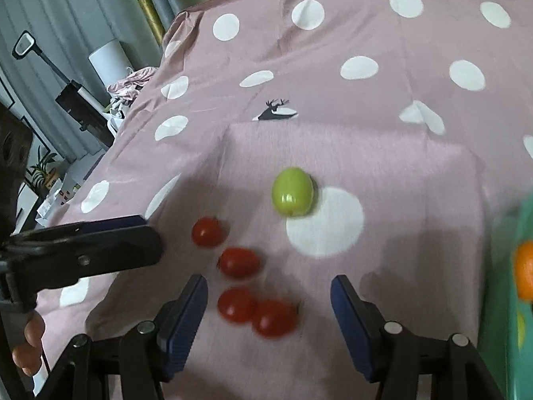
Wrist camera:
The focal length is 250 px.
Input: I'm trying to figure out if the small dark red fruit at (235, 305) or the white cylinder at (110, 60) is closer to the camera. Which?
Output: the small dark red fruit
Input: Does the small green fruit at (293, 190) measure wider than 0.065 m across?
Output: no
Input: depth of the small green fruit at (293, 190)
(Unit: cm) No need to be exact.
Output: 20 cm
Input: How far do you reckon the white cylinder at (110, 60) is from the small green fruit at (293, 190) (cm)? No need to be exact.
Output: 113 cm
